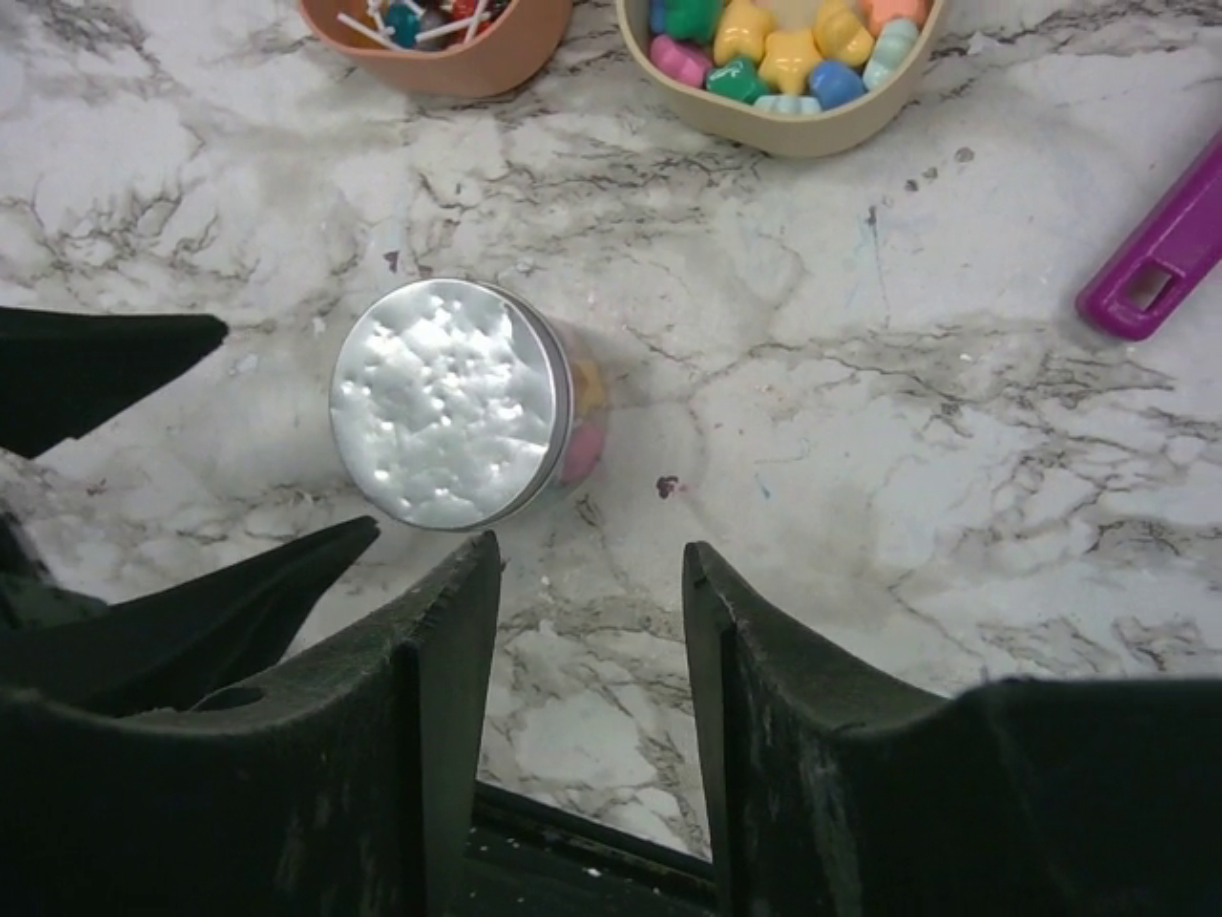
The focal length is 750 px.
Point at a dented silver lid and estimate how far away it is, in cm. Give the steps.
Position in the image: (451, 396)
Endpoints: (450, 279), (450, 530)
Span in the image = 530 - 279 = 251 px
Actual span ≈ 8.0 cm
Depth = focal length × actual span / span in the image = 750 × 8.0 / 251 = 23.9 cm
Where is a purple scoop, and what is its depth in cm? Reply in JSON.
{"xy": [1173, 249], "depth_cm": 21.5}
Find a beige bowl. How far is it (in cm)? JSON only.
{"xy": [808, 134], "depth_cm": 23.8}
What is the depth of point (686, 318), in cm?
28.4
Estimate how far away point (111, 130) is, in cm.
36.1
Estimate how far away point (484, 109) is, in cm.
30.5
